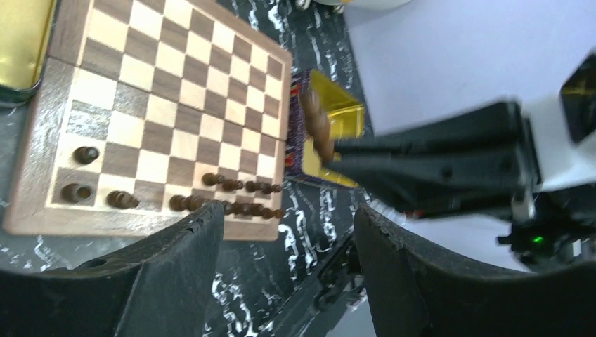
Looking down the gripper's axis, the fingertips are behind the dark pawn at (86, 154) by 8.3 cm.
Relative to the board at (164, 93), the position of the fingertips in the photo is lower.
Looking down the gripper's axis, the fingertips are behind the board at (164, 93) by 18.4 cm.
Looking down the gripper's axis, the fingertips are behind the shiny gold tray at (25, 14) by 16.2 cm.
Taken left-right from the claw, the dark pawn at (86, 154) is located 16.3 cm left.
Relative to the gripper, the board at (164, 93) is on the left.
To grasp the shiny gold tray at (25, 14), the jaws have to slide left.
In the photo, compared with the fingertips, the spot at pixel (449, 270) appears lower.
